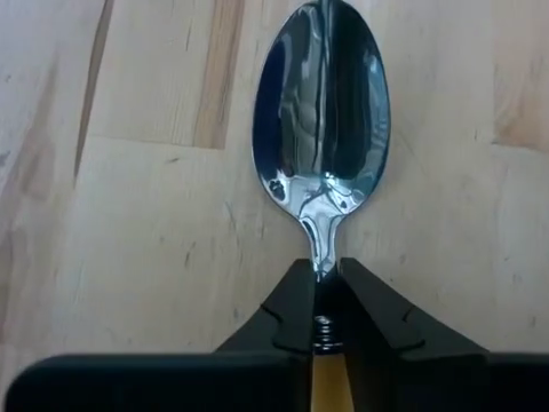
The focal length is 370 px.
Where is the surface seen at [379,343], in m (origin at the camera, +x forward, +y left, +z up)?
(0.063, -0.018, -0.024)

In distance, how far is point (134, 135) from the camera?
4.12 inches

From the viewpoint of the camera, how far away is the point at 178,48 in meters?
0.108

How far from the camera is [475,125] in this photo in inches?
4.13

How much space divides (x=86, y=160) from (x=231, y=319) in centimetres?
5.9

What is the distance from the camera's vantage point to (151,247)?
0.329 feet

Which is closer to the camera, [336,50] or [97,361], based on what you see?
[97,361]

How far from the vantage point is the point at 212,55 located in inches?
4.24

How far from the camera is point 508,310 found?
98 mm

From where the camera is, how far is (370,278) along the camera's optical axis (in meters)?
0.091

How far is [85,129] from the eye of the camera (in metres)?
0.105

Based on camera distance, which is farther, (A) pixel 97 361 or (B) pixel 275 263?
(B) pixel 275 263

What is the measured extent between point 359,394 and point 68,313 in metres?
0.076

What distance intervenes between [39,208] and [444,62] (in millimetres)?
122

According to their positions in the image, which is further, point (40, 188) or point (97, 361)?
point (40, 188)

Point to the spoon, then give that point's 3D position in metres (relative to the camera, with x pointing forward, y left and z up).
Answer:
[320, 129], at (0.100, -0.013, 0.020)

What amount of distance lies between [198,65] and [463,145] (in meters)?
0.080

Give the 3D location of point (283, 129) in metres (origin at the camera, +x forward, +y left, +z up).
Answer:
(0.101, -0.002, 0.021)
